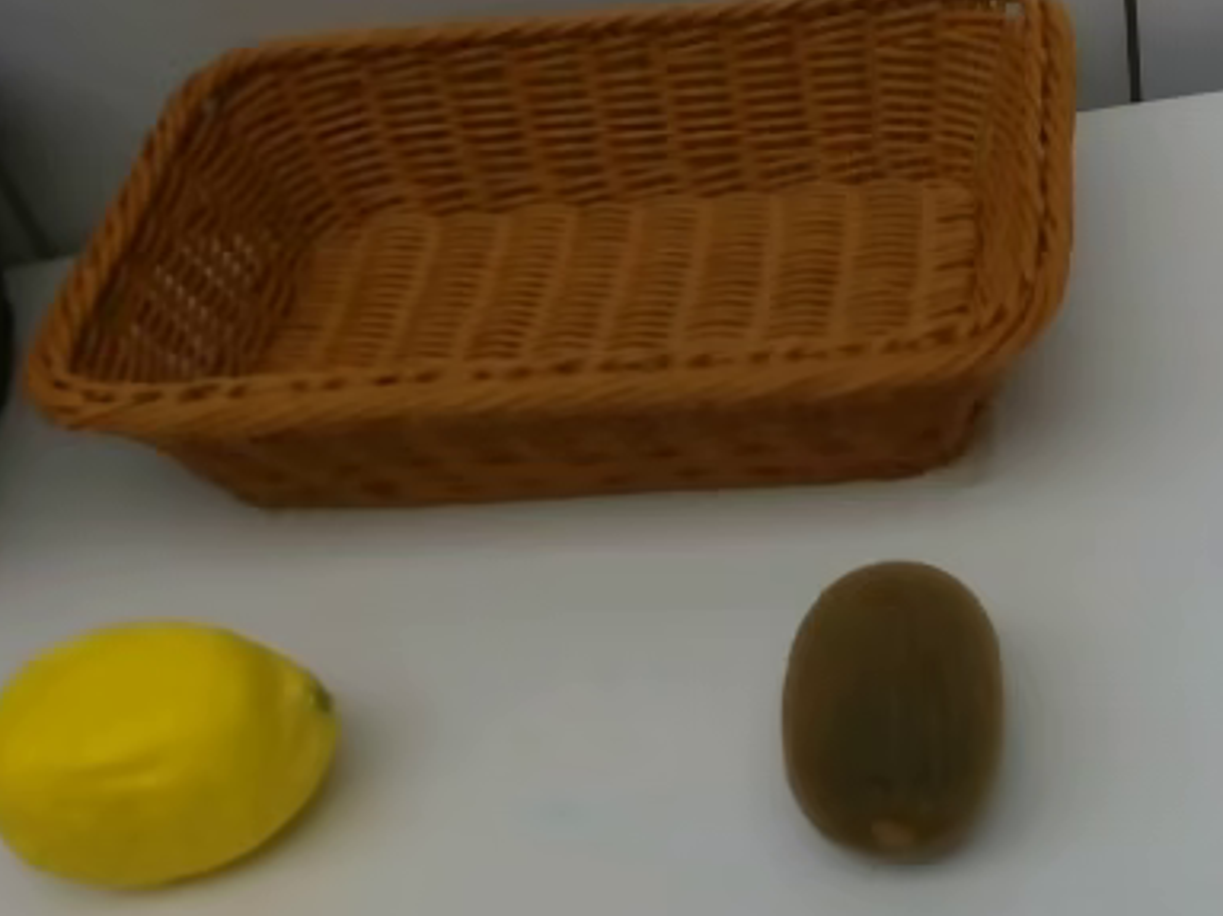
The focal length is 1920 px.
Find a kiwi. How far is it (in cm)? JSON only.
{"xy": [889, 706], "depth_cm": 44.3}
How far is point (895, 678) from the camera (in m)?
0.448
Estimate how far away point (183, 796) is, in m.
0.455
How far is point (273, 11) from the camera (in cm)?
66.1
